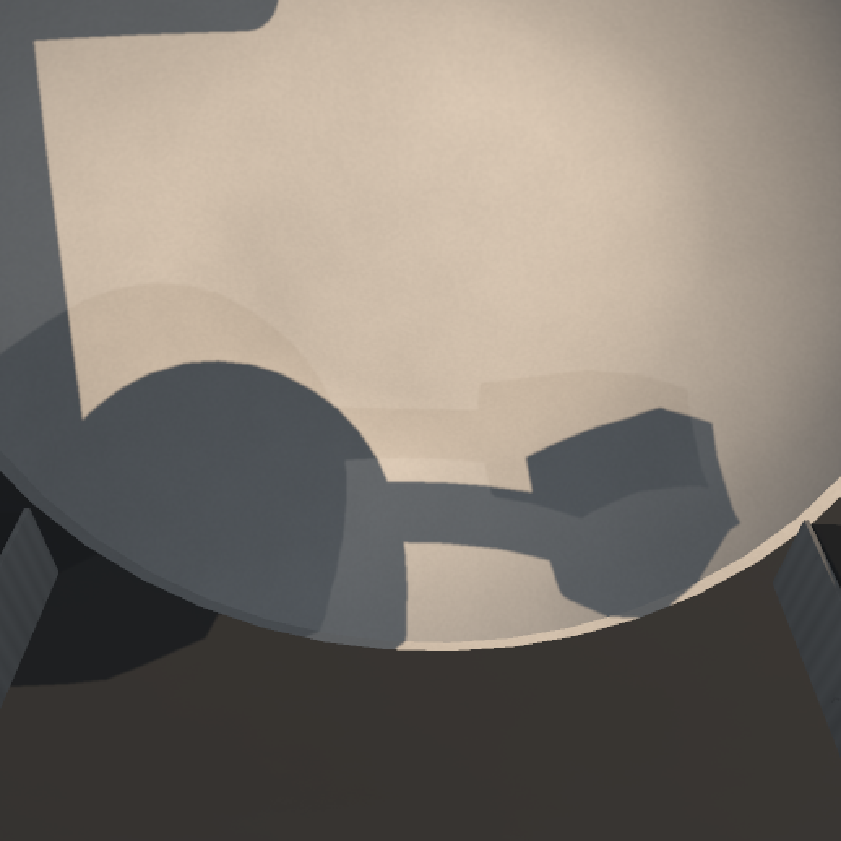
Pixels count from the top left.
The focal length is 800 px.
> Ignoring left-right and up-down, how far ahead of the fingers along the approach axis is the bowl at pixel (426, 263)? Use meters. Answer in a sentence.
Along the tool axis, the bowl at pixel (426, 263) sits beyond the tool tip by 0.042 metres.
> Does point (341, 83) appear on the left or right relative to the tool tip? Answer in a sentence.
To bring the tool in line with point (341, 83), nudge it left.
> Can you tell which is nearer the fingertips, point (588, 250) or point (801, 796)? Answer in a sentence.
Comparing distances from the fingertips to point (588, 250) and to point (801, 796), the shorter one belongs to point (588, 250).
> how far till the fingertips are even with point (341, 83)
Use meters. Answer in a sentence.
The gripper's remaining advance to be level with point (341, 83) is 0.043 metres.
